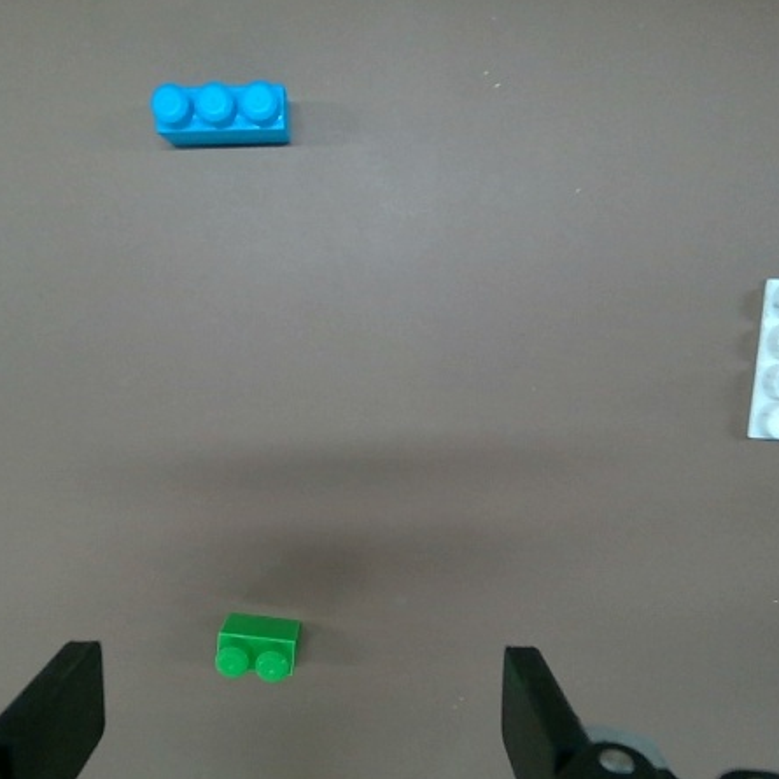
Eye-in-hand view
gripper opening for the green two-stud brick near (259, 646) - 0.064 m
